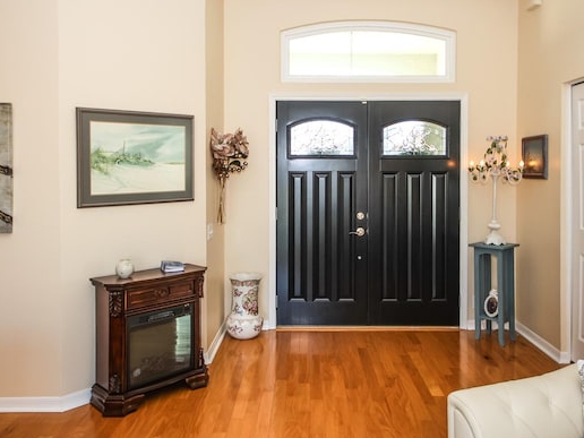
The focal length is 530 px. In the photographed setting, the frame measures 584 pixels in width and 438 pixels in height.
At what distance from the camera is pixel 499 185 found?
15.7 feet

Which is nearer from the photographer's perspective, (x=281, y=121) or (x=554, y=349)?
(x=554, y=349)

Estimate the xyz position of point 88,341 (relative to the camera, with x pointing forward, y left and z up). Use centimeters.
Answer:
(340, 127, -77)

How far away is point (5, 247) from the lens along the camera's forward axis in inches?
127

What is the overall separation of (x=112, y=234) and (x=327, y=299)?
2.19 metres

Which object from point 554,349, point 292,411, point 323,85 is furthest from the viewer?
point 323,85

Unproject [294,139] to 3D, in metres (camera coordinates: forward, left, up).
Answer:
(4.86, -0.03, 0.72)

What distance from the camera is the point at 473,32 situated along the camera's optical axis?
4729mm

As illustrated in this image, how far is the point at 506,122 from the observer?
4.76 metres

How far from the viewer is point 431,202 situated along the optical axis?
15.8 feet

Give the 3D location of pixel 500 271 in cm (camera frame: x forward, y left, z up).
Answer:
(434, -172, -43)

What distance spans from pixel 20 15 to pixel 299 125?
2389 millimetres

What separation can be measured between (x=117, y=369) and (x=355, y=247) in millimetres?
2418

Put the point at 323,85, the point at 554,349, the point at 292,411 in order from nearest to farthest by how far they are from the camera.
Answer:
1. the point at 292,411
2. the point at 554,349
3. the point at 323,85

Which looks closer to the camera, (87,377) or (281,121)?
(87,377)

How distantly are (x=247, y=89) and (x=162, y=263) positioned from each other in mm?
1968

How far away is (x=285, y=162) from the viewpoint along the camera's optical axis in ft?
15.9

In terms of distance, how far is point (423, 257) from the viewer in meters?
4.86

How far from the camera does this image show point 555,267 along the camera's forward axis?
4.08 metres

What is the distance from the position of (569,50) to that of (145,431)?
3.80m

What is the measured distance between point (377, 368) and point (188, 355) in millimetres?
1369

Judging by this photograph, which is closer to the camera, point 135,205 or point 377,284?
point 135,205

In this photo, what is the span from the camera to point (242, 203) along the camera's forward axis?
4.87 meters
